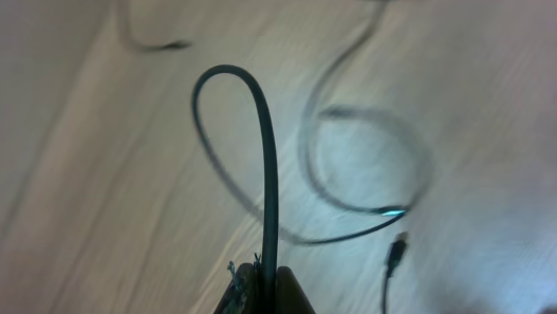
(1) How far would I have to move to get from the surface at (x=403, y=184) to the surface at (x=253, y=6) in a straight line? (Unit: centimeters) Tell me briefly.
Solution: The surface at (x=403, y=184) and the surface at (x=253, y=6) are 31.4 centimeters apart.
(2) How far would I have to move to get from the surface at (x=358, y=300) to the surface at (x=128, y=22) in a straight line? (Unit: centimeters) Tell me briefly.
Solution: The surface at (x=358, y=300) and the surface at (x=128, y=22) are 53.1 centimeters apart.
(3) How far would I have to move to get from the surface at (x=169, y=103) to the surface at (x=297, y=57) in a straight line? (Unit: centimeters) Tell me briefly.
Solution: The surface at (x=169, y=103) and the surface at (x=297, y=57) are 20.4 centimeters apart.
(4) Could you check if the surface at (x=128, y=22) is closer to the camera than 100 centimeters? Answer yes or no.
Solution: yes
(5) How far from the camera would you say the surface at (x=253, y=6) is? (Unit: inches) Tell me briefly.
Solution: The surface at (x=253, y=6) lies at roughly 18.9 inches from the camera.
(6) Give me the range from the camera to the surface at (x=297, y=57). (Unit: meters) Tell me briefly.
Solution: The range from the camera to the surface at (x=297, y=57) is 0.459 meters.
